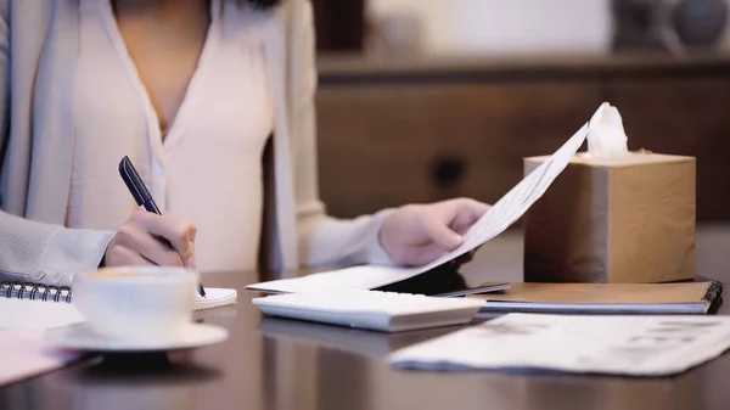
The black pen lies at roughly 1.56 m from the camera.
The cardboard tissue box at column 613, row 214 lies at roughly 1.59 m from the camera.
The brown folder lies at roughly 1.50 m from the camera.
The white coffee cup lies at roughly 1.25 m from the camera.
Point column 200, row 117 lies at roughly 1.99 m from the camera.
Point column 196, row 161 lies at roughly 2.00 m from the camera.
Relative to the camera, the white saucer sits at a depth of 1.25 m.
